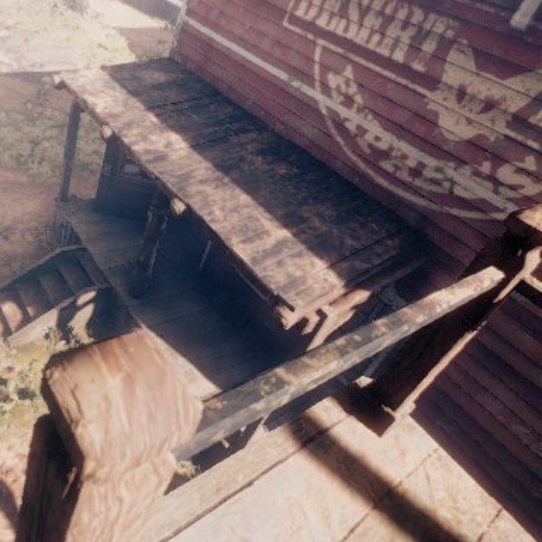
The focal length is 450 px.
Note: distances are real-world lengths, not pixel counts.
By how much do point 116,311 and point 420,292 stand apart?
16.6ft

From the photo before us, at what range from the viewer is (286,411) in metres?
7.22

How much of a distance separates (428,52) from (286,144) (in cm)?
223

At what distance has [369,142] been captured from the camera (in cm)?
618

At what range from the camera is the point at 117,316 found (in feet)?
26.1

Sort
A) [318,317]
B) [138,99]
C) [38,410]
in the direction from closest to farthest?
1. [318,317]
2. [38,410]
3. [138,99]

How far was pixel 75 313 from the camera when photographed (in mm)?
7566

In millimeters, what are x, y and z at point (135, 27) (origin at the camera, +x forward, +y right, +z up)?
(18593, -6028, 10862)

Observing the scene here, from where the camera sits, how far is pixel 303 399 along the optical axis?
7535mm

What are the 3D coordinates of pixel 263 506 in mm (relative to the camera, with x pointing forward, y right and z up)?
(1729, -42, -849)

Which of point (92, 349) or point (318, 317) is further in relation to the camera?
point (318, 317)

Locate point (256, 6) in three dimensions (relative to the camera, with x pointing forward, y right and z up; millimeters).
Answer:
(6895, -242, 4209)

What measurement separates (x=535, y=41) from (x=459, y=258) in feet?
7.78

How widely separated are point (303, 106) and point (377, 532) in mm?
5964

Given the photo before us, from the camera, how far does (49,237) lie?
928 cm

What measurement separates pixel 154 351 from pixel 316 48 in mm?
6773

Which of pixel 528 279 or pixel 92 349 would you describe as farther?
pixel 528 279

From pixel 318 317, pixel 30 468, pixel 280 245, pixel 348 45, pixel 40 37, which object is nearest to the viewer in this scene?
pixel 30 468

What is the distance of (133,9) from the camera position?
20.3 metres

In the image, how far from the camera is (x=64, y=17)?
54.5 feet

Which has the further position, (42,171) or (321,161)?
(42,171)

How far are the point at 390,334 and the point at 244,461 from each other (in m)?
0.97

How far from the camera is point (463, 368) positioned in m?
6.01
